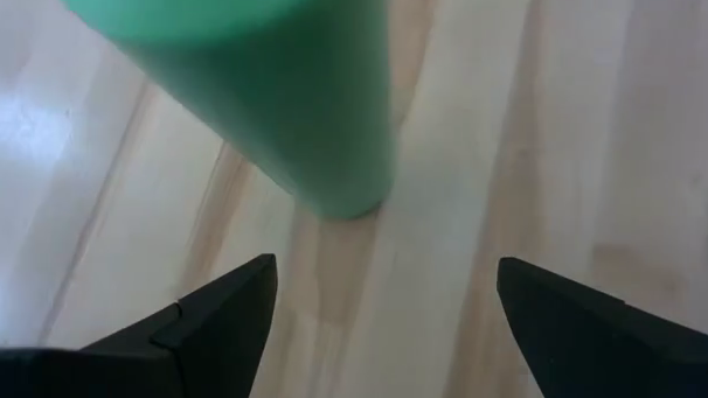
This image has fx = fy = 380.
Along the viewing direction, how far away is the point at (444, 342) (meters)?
0.164 meters from the camera.
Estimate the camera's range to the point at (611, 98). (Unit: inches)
That's 7.0 inches.
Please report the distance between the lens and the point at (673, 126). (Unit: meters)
Depth: 0.173 meters.
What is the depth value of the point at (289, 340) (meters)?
It's roughly 0.170 meters from the lens.
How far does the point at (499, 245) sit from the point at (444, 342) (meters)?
Roughly 0.049 meters in a straight line.
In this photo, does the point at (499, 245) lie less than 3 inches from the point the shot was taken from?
nope
